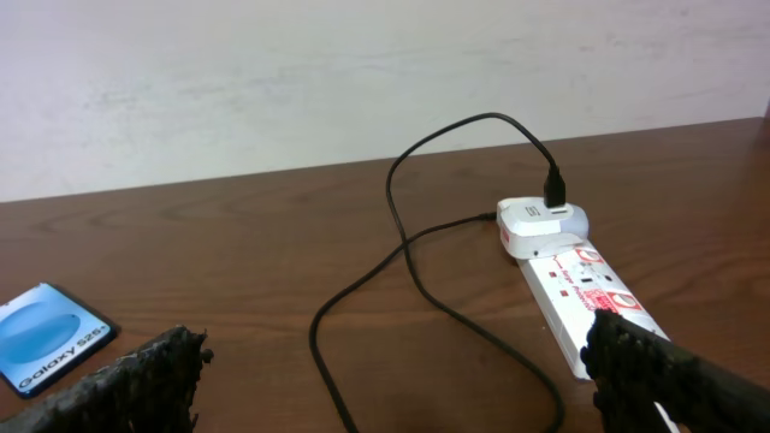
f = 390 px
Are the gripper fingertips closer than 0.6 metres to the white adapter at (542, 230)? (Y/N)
Y

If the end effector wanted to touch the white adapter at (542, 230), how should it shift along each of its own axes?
right by 0.130 metres; down by 0.073 metres; forward by 0.214 metres

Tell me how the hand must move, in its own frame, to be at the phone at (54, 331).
left by 0.296 metres; down by 0.169 metres; forward by 0.200 metres

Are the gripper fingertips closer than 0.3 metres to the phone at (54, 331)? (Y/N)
N

